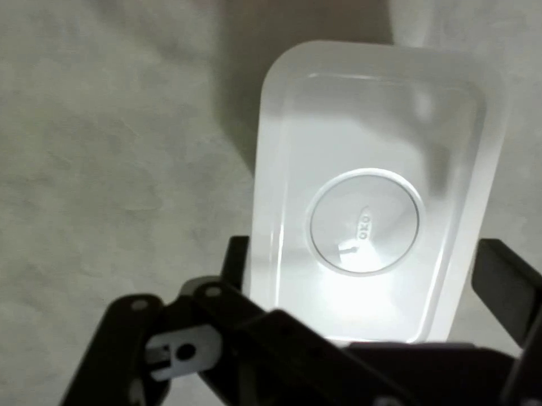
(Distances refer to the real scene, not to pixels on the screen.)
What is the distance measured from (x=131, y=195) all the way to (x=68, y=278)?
112mm

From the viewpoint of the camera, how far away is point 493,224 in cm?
36.0

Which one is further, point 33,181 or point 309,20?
point 33,181

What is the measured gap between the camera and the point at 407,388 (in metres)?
0.082

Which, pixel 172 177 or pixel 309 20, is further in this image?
pixel 172 177

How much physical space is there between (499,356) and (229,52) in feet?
0.948

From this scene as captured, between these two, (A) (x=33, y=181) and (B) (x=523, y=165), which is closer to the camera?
(B) (x=523, y=165)

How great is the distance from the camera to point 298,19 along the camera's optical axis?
1.017ft

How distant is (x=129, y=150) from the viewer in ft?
1.166

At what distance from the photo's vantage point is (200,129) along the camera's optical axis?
13.58 inches

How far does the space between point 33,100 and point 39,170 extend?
60mm

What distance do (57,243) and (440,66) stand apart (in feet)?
1.170

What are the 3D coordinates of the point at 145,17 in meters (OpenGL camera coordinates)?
(-0.094, 0.140, -0.318)

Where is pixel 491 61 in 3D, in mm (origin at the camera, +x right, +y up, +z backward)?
(170, 109, -312)

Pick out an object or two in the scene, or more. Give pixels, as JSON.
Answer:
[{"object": "round button", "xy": [365, 222]}, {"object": "lid", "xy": [372, 119]}]

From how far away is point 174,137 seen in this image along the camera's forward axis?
34.9 centimetres

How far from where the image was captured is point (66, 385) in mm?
453

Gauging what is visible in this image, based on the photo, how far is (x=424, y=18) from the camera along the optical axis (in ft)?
0.996
